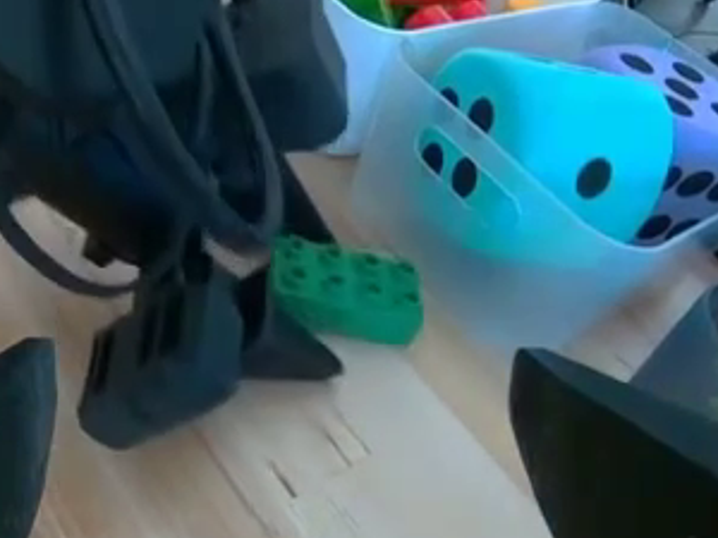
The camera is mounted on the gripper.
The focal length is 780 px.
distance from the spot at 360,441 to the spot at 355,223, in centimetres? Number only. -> 12.1
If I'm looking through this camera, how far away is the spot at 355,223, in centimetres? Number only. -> 38.1
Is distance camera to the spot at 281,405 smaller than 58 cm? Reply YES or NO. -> YES
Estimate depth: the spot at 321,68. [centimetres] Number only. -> 22.9
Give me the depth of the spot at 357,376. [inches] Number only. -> 12.5
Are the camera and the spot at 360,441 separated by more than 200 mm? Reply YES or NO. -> YES
